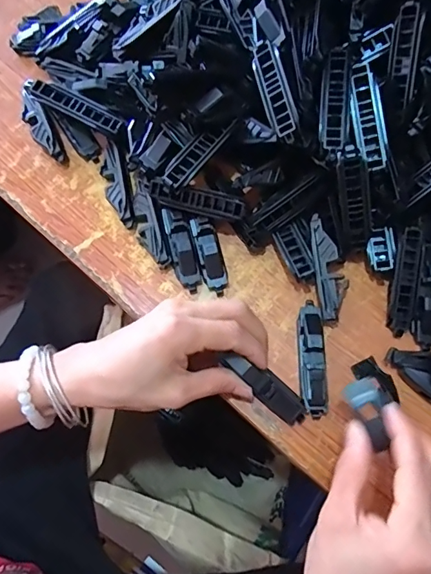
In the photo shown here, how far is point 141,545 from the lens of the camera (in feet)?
1.84

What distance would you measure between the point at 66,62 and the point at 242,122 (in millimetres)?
173

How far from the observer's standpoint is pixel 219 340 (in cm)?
27.7

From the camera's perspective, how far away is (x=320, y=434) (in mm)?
321

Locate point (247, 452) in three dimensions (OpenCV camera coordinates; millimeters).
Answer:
(53, 273, 741)

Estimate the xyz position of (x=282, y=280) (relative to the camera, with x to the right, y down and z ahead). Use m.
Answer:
(0.053, -0.005, 0.350)

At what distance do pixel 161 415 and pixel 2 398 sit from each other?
1.568 ft

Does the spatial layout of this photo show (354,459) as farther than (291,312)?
No

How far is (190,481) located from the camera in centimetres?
69.1

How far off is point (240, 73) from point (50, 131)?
0.536 feet

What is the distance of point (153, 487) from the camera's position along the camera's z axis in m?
0.62

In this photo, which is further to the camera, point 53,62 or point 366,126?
point 53,62

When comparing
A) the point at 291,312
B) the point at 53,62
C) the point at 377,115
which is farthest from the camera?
the point at 53,62

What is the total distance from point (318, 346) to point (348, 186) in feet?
0.37

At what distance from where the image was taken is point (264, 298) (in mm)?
347

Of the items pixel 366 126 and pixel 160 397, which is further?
pixel 366 126

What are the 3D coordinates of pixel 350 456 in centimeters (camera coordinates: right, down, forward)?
(7.9, 10.0, 26.5)

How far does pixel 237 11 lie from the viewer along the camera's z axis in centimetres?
33.8

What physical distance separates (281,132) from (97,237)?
163 millimetres

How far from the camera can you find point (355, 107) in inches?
12.10

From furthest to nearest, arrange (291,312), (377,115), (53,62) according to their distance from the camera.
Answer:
(53,62) > (291,312) > (377,115)

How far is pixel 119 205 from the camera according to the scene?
34.9 centimetres
